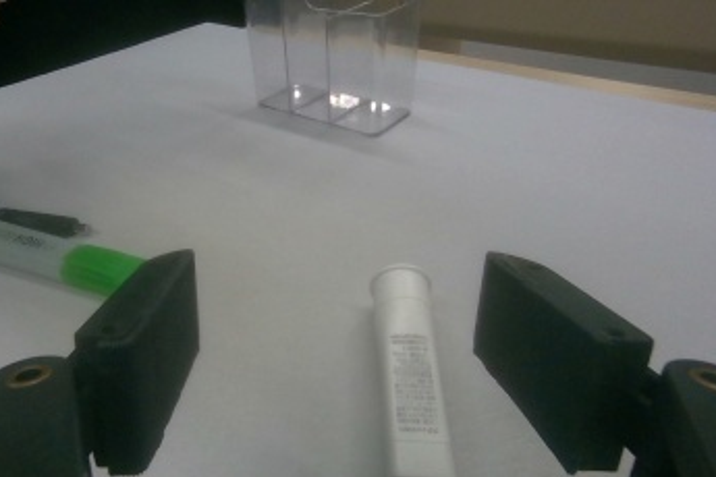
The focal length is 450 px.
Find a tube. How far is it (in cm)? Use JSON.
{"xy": [416, 378], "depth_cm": 15.6}
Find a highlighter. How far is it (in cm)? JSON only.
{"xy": [48, 254], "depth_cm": 23.7}
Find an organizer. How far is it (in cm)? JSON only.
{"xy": [333, 63], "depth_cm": 32.5}
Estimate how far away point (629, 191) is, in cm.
26.9
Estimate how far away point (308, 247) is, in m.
0.248
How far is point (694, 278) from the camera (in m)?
0.212
